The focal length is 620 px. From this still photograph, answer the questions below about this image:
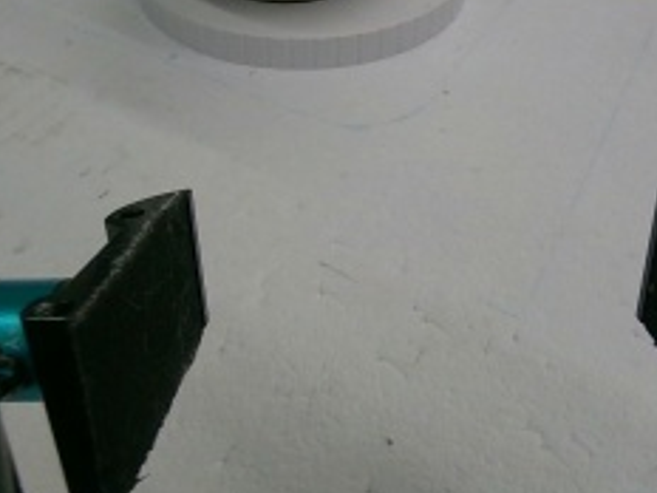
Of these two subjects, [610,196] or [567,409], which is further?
[610,196]

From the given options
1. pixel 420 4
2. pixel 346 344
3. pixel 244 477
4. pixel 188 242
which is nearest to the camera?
pixel 188 242

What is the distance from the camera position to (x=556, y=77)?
0.890 ft

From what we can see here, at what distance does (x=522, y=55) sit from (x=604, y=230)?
0.362 feet

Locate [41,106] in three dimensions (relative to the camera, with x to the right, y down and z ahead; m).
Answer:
(-0.116, -0.057, 0.260)

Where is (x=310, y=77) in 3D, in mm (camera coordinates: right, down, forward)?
(-7, -73, 272)

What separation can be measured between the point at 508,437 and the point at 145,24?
0.25 metres

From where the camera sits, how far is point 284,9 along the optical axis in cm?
28.4

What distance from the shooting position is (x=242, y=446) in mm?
163

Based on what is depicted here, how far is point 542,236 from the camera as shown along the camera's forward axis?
0.687 feet

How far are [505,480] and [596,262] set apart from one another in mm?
85

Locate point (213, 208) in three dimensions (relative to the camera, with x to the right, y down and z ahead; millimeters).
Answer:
(-40, -13, 220)

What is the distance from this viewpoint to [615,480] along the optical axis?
0.15 meters

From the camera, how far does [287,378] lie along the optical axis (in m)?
0.18

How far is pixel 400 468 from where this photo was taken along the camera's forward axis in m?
0.16

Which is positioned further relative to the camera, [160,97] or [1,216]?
[160,97]

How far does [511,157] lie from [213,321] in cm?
12.9

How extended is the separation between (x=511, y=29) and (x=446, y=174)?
0.11m

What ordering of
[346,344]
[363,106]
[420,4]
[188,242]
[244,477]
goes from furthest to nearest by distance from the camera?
[420,4], [363,106], [346,344], [244,477], [188,242]

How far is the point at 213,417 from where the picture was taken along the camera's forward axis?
16.9 cm

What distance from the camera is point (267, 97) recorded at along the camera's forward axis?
0.26 m

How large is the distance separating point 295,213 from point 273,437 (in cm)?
8.2

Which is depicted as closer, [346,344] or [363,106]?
[346,344]
